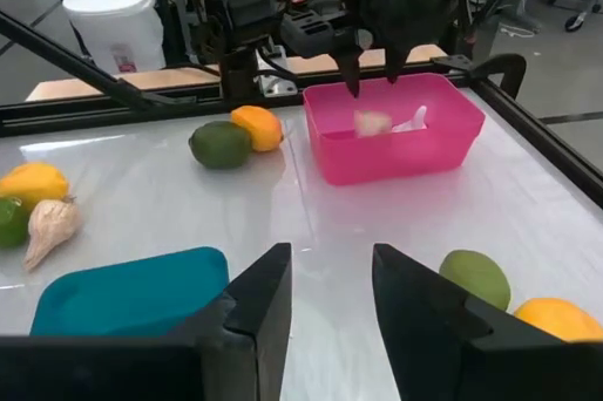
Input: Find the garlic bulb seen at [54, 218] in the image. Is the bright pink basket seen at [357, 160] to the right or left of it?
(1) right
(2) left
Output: 1
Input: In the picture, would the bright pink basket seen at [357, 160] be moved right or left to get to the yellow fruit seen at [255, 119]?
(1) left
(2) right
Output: 1
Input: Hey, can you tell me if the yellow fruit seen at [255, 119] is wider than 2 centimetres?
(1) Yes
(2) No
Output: 1
